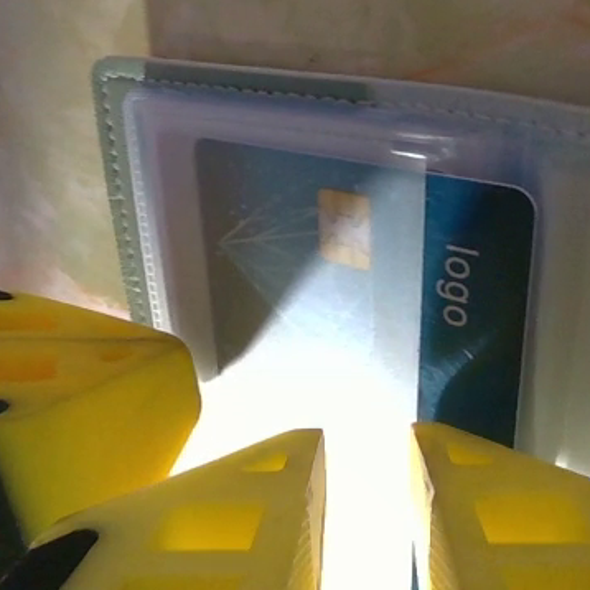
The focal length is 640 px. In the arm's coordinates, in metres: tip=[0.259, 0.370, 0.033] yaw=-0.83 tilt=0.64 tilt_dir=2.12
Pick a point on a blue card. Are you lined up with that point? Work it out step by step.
Blue card: pixel (475, 304)
Going straight down, the gripper lands at: (404, 420)
Error right in the picture ≈ 0.012 m
Error up in the picture ≈ 0.025 m
Picture right, in the arm's axes = (cos(yaw), sin(yaw)) = (cos(-0.83), sin(-0.83)) = (0.675, -0.738)
Picture up, in the arm's axes = (-sin(yaw), cos(yaw)) = (0.738, 0.675)
Move = error right × picture right + error up × picture up = 0.012 × (0.675, -0.738) + 0.025 × (0.738, 0.675) = (0.027, 0.008) m
Target = tip + move = (0.259, 0.370) + (0.027, 0.008) = (0.286, 0.378) m
Distance to move = √(0.027² + 0.008²) = 0.028 m
Lined up (within 0.02 m)? 0.028 ≥ 0.02, so no
